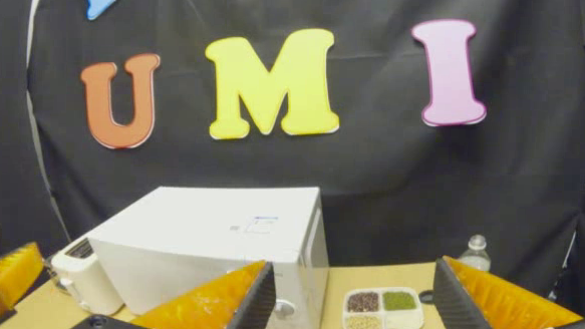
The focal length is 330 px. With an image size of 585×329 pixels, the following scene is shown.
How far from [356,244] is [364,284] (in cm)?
18.8

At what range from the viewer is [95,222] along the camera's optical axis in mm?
904

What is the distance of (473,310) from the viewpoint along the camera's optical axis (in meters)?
0.087

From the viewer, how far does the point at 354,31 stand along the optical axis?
746 mm

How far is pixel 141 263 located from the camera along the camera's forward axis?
0.489 m

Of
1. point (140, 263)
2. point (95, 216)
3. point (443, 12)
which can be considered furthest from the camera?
point (95, 216)

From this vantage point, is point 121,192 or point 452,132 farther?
point 121,192

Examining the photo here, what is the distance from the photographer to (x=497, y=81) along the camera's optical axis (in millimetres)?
671

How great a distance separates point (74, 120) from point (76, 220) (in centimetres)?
36.4

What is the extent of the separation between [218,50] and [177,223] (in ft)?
1.800

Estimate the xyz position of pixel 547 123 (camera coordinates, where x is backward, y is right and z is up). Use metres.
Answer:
(-0.646, 0.666, 0.111)

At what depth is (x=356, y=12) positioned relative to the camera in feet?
2.407

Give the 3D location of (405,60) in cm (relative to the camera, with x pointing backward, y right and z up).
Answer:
(-72.5, 27.7, 29.3)

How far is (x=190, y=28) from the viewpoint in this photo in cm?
82.9

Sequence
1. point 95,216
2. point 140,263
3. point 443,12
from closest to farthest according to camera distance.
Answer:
point 140,263 → point 443,12 → point 95,216

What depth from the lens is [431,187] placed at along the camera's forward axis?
775 mm

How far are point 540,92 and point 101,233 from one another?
42.58 inches

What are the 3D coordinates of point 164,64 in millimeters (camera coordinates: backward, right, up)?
(-853, -389, 320)

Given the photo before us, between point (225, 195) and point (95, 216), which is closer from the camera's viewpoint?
point (225, 195)

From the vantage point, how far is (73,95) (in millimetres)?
813

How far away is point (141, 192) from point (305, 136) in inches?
21.34

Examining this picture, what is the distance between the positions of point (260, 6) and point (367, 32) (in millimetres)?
307

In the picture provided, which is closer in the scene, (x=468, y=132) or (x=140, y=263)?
(x=140, y=263)
